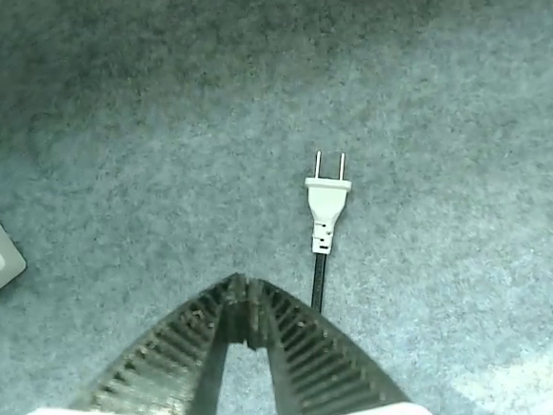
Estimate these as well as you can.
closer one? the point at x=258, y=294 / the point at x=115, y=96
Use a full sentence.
Of the two, the point at x=258, y=294 and the point at x=115, y=96, the one nearest the camera is the point at x=258, y=294.
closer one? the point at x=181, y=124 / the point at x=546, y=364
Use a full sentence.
Of the two, the point at x=181, y=124 and the point at x=546, y=364, the one nearest the camera is the point at x=546, y=364.
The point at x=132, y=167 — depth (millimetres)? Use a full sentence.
Judging by eye, the point at x=132, y=167 is 245 millimetres from the camera.
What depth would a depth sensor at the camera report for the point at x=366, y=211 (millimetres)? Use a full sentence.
Measured from the camera, the point at x=366, y=211 is 228 millimetres away.
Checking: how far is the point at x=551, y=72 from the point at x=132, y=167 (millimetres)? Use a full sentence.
Measured point to point, the point at x=551, y=72 and the point at x=132, y=167 are 235 millimetres apart.
